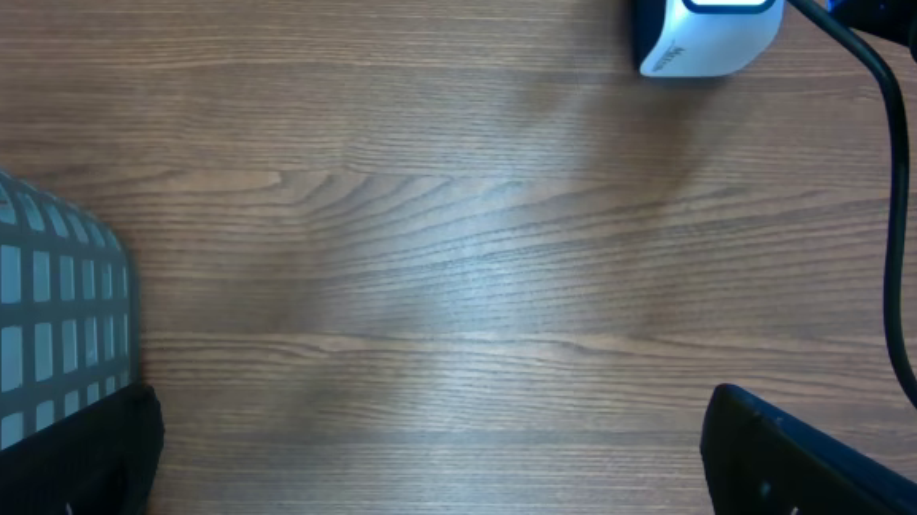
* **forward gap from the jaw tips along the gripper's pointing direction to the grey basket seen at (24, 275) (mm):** 127
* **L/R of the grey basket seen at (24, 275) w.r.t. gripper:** left
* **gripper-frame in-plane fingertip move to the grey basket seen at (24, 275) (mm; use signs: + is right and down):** -180, 47
